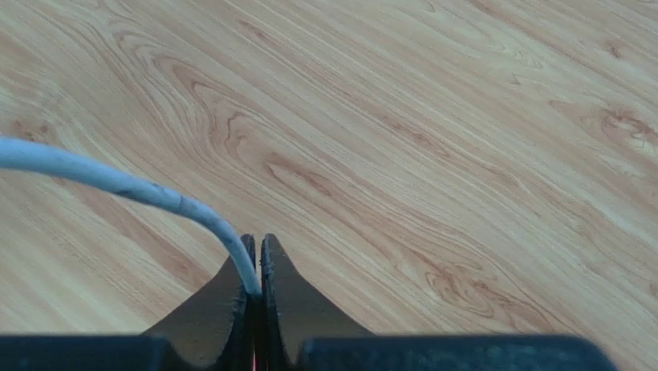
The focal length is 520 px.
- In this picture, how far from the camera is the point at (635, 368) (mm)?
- approximately 333 mm
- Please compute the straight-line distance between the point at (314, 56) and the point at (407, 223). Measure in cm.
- approximately 14.6 cm
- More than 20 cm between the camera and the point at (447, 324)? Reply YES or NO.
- YES
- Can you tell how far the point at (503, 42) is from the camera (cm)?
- approximately 43.1 cm
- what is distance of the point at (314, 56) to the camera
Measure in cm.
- approximately 39.7 cm
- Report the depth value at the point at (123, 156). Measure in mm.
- approximately 337 mm
